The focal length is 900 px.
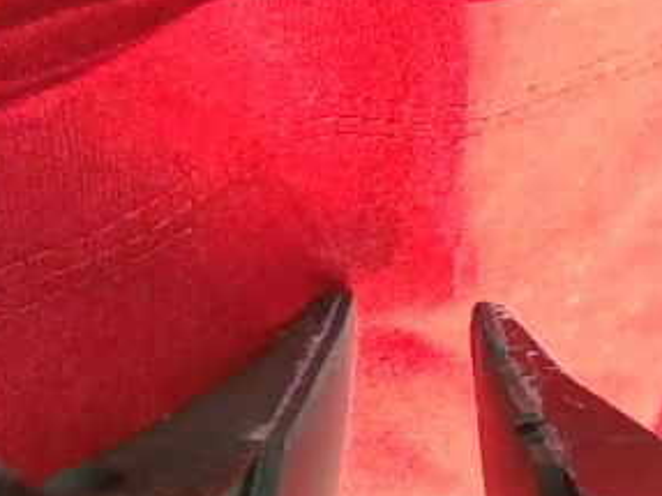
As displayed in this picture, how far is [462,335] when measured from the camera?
0.157 metres

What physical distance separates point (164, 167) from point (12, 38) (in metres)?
0.023

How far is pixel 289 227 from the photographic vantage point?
0.408 feet

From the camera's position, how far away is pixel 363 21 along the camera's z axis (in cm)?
11.3

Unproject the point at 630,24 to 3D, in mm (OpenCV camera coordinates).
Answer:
(49, -37, 141)

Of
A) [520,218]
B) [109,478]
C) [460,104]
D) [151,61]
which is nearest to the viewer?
[109,478]

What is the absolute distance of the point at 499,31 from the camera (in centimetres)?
12.4

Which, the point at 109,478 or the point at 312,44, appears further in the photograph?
the point at 312,44

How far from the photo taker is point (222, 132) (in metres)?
0.111

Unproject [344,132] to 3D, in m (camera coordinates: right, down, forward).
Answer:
(0.002, -0.016, 0.121)

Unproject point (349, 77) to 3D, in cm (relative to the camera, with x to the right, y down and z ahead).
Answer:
(0.3, -2.2, 11.7)

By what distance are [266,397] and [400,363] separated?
0.190 feet

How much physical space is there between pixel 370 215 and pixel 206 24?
0.134 ft

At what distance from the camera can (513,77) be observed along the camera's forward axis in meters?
0.131

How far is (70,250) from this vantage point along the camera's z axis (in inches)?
4.10

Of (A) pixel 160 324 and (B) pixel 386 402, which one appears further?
(B) pixel 386 402

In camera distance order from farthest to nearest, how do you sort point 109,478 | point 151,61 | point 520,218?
point 520,218, point 151,61, point 109,478

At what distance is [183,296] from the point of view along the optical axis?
0.118m

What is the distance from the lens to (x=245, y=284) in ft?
0.406

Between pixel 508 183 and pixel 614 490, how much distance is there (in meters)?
0.078

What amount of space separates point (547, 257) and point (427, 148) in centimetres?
4.3

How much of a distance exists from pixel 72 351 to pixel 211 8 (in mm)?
44

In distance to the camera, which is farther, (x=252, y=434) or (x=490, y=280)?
(x=490, y=280)
